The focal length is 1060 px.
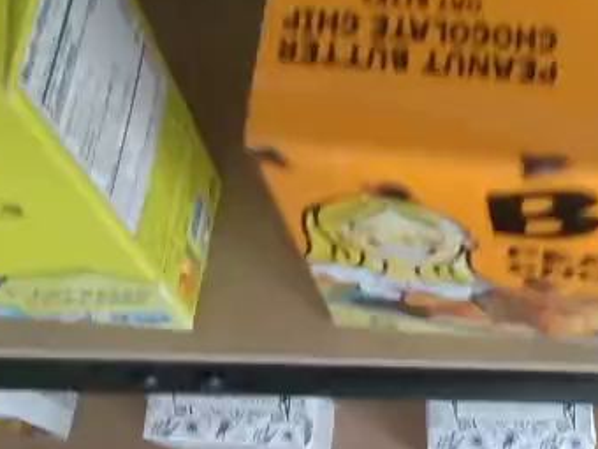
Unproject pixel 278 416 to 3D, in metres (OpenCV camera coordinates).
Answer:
(-0.015, 0.141, 0.782)

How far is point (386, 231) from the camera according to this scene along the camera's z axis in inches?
8.40

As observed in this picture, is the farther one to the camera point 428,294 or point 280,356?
point 280,356

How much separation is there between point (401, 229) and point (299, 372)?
0.13 m

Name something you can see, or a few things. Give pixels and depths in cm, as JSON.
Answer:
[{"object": "green box", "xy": [13, 101], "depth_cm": 18.9}]

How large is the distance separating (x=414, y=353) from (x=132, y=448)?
71.3 cm

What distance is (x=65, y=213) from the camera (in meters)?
0.23

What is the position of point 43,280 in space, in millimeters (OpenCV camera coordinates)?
(-65, 15, 281)

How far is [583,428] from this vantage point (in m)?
0.75

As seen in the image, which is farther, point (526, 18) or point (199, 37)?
point (199, 37)

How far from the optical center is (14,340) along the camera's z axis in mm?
327

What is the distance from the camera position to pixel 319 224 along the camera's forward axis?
214mm

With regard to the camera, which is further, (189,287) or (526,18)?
(189,287)

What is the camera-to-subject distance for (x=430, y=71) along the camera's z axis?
0.18 m

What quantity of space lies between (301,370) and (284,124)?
16.4cm

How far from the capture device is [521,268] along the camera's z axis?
226 millimetres

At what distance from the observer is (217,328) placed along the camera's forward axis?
1.047 ft

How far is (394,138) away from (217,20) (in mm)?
187
